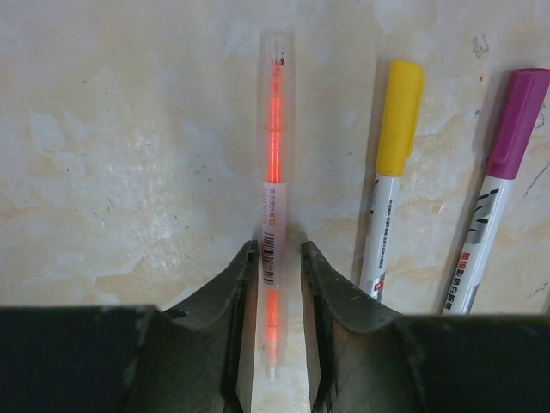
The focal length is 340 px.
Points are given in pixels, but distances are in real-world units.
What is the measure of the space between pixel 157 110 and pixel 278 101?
49mm

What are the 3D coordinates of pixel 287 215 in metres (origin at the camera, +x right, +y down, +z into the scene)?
(0.003, 0.004, 0.147)

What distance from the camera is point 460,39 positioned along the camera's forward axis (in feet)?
0.41

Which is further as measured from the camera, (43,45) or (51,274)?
(51,274)

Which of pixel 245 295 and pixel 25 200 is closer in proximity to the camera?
pixel 245 295

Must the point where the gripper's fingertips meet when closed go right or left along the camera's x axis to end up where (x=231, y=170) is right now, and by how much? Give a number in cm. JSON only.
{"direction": "left", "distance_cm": 2.1}

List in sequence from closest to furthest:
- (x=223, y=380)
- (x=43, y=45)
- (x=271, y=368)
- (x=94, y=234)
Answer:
(x=223, y=380) → (x=43, y=45) → (x=94, y=234) → (x=271, y=368)

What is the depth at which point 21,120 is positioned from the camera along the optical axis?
5.38 inches

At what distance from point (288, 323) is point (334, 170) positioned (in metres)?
0.08

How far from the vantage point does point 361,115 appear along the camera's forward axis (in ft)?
0.44

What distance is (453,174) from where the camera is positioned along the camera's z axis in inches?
5.52

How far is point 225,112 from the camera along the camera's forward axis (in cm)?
13.4

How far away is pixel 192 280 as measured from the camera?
6.23 inches

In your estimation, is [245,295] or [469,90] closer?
[245,295]

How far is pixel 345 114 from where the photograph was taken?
5.26 inches

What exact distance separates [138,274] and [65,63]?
94mm

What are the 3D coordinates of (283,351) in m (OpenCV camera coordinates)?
(0.002, 0.073, 0.170)

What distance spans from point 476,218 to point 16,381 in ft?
0.50

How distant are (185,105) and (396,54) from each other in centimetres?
8.4

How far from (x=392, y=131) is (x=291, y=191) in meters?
0.05

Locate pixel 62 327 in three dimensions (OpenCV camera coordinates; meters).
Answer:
(-0.022, 0.012, 0.034)

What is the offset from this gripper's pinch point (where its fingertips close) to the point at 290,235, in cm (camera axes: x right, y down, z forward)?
(0.4, -0.7, 0.1)

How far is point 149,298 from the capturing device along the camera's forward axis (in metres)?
0.16

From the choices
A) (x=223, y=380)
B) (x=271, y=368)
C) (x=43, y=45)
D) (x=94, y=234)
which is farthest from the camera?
(x=271, y=368)

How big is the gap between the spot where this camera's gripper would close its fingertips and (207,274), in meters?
0.04

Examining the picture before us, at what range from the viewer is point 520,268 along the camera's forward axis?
15.3cm

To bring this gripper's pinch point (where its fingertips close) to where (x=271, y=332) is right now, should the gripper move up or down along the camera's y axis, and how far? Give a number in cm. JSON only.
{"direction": "down", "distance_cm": 4.3}
